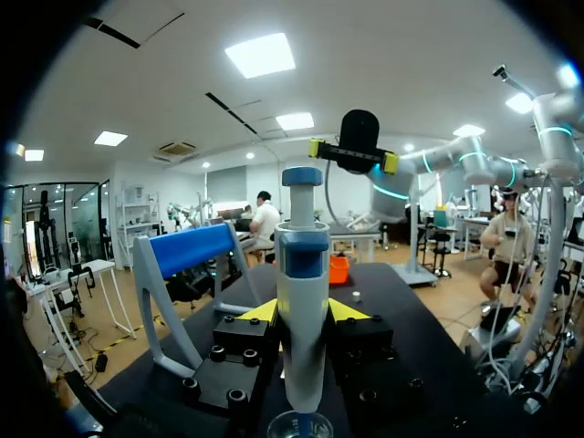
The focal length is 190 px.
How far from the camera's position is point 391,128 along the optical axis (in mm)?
3336

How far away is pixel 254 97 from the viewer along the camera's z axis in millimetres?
2188

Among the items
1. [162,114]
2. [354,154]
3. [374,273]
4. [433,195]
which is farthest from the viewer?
[433,195]

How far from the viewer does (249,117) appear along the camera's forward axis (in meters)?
2.785

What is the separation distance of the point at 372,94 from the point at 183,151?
13.478 feet

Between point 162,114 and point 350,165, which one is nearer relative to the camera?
point 350,165

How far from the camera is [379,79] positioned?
5.817 ft

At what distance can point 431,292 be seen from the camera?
6.174 feet

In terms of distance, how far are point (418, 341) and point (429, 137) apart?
477.5 cm

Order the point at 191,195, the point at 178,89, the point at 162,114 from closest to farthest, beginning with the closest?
the point at 178,89
the point at 162,114
the point at 191,195

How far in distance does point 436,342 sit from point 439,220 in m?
2.611

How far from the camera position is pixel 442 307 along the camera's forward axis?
151.7 centimetres

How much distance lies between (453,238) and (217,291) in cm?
464.2

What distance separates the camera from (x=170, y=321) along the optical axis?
21.0 cm

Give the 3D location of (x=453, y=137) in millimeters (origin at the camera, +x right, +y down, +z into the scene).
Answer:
(3668, -2170, 3163)

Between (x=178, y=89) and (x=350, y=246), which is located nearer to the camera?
(x=178, y=89)

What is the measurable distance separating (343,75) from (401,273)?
8.859 ft

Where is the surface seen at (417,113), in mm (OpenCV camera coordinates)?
(2047, -2006, 2503)

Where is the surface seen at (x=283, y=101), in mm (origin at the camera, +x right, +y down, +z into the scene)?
(-255, -1862, 2415)

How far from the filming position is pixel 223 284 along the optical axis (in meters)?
2.510

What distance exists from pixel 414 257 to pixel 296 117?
114.21 inches

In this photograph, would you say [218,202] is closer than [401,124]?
No

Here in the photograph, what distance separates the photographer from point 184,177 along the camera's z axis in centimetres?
521.2
